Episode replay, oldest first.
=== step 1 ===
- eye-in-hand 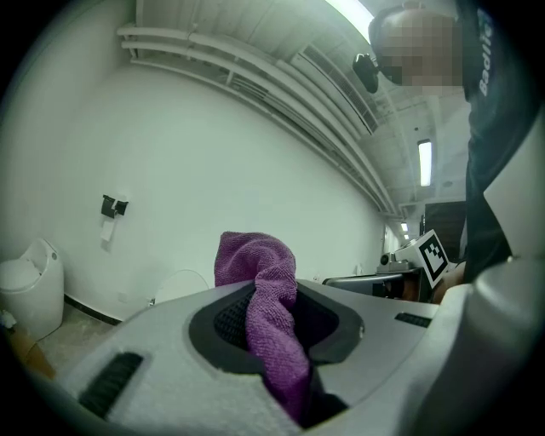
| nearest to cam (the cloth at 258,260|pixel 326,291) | Pixel 326,291. |
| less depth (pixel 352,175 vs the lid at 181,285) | The lid at 181,285. |
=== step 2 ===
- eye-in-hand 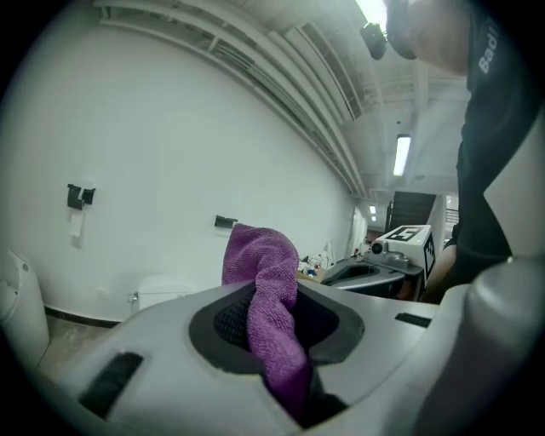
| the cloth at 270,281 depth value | 0.09 meters. |
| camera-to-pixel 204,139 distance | 0.89 meters. |
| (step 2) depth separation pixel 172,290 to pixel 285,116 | 0.74 meters. |
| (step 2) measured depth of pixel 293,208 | 1.75 meters. |
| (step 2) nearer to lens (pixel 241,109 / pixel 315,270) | Pixel 241,109. |
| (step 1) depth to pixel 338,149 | 1.60 meters. |
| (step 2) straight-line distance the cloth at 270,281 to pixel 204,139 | 1.19 meters. |
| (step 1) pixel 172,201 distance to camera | 0.86 meters. |
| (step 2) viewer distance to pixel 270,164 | 1.40 meters. |
